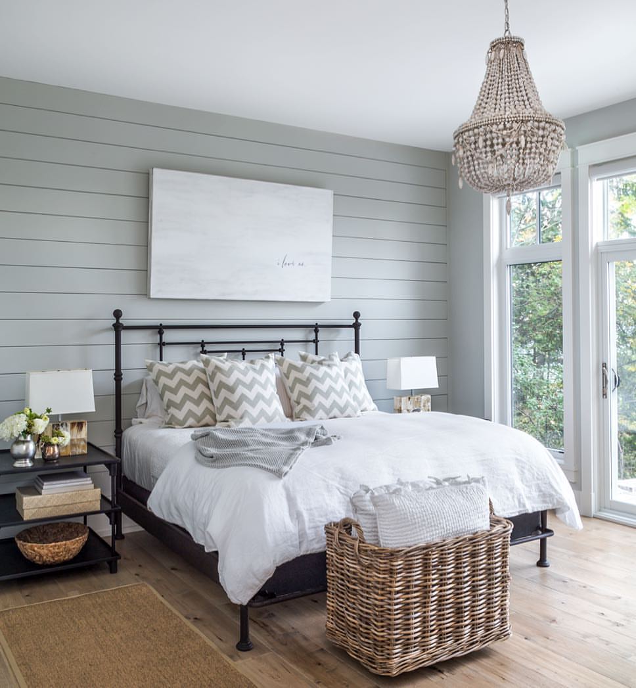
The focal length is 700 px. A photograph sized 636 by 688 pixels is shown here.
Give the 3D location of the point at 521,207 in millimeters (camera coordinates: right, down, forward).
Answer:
(1518, -1020, 5215)

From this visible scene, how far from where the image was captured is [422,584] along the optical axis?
96.8 inches

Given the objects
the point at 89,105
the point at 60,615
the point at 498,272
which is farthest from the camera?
the point at 498,272

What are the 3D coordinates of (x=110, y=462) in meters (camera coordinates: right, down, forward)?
(-1.07, 0.61, 3.60)

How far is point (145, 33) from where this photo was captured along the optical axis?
11.2 ft

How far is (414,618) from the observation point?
2.46 metres

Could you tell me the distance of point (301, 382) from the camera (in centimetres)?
439

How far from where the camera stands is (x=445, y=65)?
3.86 m

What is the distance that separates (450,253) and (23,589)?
3.94 metres

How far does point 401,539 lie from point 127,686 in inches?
42.3

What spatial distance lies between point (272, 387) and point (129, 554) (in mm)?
1247

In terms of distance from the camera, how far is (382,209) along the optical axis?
5383 mm

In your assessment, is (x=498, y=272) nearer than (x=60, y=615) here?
No

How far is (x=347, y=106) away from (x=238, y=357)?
180cm

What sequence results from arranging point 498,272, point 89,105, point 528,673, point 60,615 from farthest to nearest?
point 498,272, point 89,105, point 60,615, point 528,673

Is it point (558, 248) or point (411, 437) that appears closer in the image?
point (411, 437)

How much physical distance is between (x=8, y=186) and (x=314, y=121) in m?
2.05

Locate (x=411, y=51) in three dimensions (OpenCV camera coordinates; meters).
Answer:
(0.49, -1.53, 3.66)

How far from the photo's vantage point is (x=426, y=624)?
2490 mm

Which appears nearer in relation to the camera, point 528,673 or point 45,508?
point 528,673

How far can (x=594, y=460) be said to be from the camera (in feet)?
15.2

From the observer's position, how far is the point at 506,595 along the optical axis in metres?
2.69

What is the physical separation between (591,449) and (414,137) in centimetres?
259
